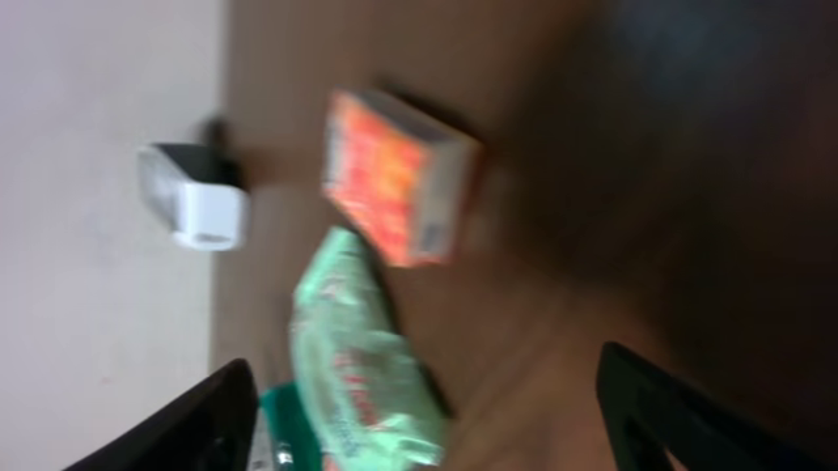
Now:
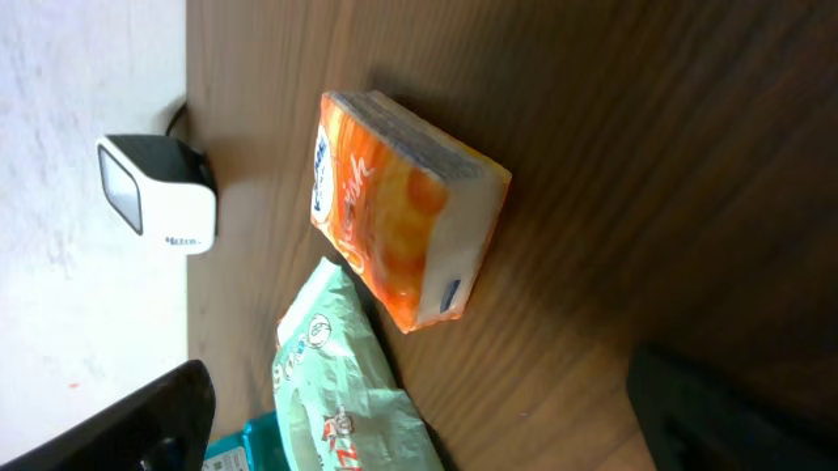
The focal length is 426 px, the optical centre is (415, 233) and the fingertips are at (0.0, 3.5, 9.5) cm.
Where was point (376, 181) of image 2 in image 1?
[376, 148]
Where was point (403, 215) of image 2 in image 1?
[397, 171]
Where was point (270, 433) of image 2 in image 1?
[288, 398]
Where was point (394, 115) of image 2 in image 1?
[390, 103]
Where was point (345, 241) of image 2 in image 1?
[353, 201]
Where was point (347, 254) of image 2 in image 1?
[355, 212]
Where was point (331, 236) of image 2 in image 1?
[343, 199]
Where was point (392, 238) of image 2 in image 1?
[388, 190]
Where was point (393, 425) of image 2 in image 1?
[390, 361]
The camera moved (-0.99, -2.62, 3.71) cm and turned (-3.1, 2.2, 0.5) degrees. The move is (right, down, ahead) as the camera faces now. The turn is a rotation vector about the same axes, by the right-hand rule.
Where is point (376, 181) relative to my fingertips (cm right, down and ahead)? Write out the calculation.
Match in image 1: (376, 148)
Lens distortion: small
With the camera's turn undone = (376, 148) rotated by (3.1, -2.2, -0.5) degrees = (358, 124)
Parallax in y = 124 - 181 = -57 px
Pixels from centre = 124 - 233 = -109 px
Depth = (focal length × move down - pixels from centre × move ahead) / parallax = (426 × (-2.62) - (-109) × 3.71) / (-57) = (-1116.12 - (-404.39)) / (-57) = -711.73 / (-57) = 12.5 cm
Right of the camera = (x - centre x) × depth / focal length = (376 - 415) × 12.5 / 426 = -1.1 cm
Down from the camera = (y - centre y) × depth / focal length = (181 - 233) × 12.5 / 426 = -1.5 cm
Offset = (right, down, depth) - fingertips = (-1.1, -1.5, 12.5) - (0.0, 3.5, 9.5) = (-1.1, -5.0, 3.0) cm
Would closing now pinch that exact spot? no
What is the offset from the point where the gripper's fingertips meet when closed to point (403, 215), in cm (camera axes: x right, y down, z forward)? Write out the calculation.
Match in image 1: (397, 171)
Lens distortion: small
With the camera's turn undone = (397, 171) rotated by (3.1, -2.2, -0.5) degrees = (380, 147)
Parallax in y = 147 - 215 = -68 px
Pixels from centre = 147 - 233 = -86 px
Depth = (focal length × move down - pixels from centre × move ahead) / parallax = (426 × (-2.62) - (-86) × 3.71) / (-68) = (-1116.12 - (-319.06)) / (-68) = -797.06 / (-68) = 11.7 cm
Right of the camera = (x - centre x) × depth / focal length = (403 - 415) × 11.7 / 426 = -0.3 cm
Down from the camera = (y - centre y) × depth / focal length = (215 - 233) × 11.7 / 426 = -0.5 cm
Offset = (right, down, depth) - fingertips = (-0.3, -0.5, 11.7) - (0.0, 3.5, 9.5) = (-0.3, -4.0, 2.2) cm
Would closing now pinch that exact spot? no
